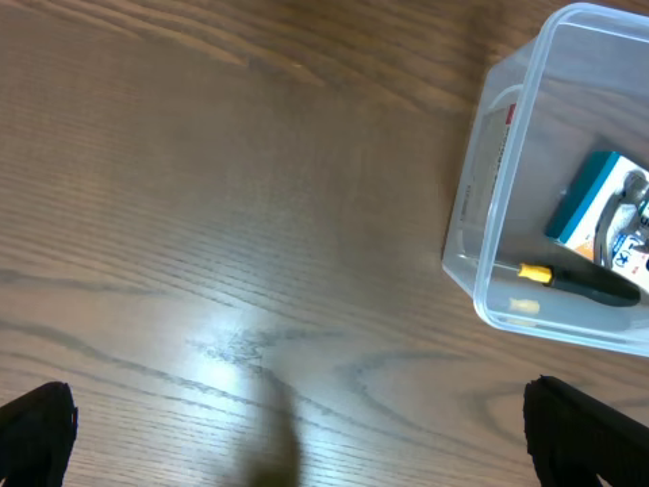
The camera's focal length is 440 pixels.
Measured from the fingertips, the container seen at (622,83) is 36.4 centimetres away.
Relative to my fingers, the screwdriver seen at (601,284) is on my right.
